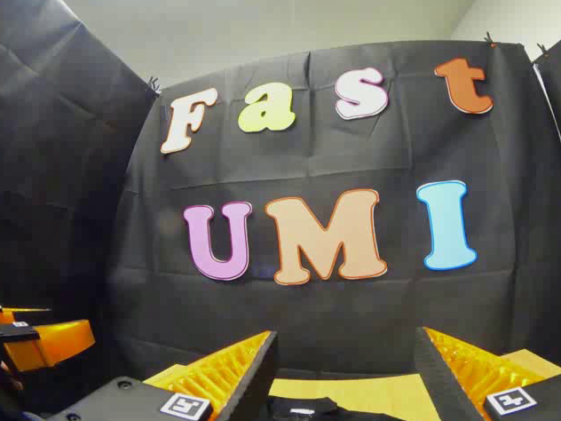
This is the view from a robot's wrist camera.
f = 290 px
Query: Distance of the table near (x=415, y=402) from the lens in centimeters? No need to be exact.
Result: 50 cm
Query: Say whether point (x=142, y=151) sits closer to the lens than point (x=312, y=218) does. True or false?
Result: false
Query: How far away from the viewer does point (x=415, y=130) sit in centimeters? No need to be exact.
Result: 88 cm
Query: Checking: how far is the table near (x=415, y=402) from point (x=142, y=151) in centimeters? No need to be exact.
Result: 149 cm
